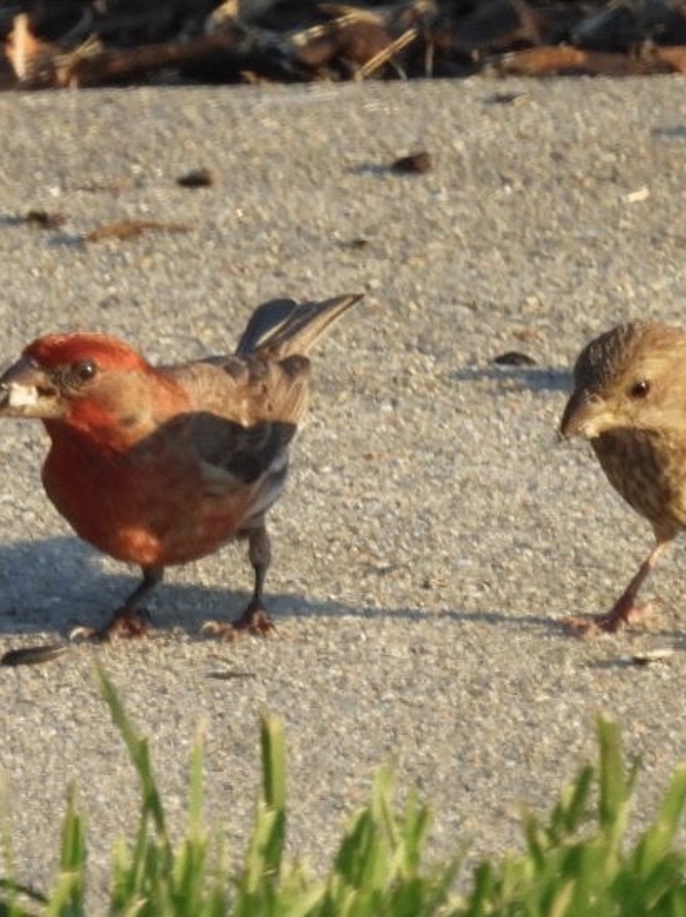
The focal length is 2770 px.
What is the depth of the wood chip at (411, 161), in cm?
1047.7
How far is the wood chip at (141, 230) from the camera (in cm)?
1004.7
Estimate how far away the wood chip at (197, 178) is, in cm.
1043.0
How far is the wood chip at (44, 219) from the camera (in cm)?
1012.5
